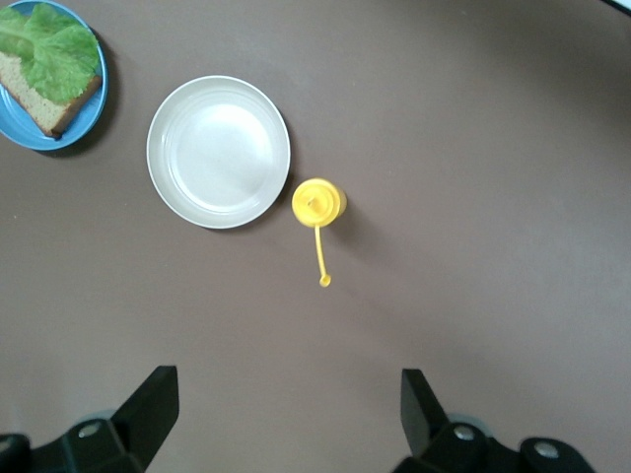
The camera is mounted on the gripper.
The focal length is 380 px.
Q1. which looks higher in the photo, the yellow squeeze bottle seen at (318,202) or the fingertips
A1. The yellow squeeze bottle seen at (318,202) is higher in the photo.

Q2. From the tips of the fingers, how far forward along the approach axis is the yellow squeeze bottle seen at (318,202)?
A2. The forward offset of the yellow squeeze bottle seen at (318,202) from the gripper's fingertips along the approach axis is 21.0 cm.

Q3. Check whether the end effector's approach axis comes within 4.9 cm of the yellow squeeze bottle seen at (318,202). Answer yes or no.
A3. No.

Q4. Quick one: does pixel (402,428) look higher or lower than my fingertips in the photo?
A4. In the photo, pixel (402,428) appears lower than the fingertips.

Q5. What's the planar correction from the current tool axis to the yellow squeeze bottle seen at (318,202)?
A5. To center the yellow squeeze bottle seen at (318,202) on the tool axis, the gripper moves 1.4 cm right and 7.0 cm up.

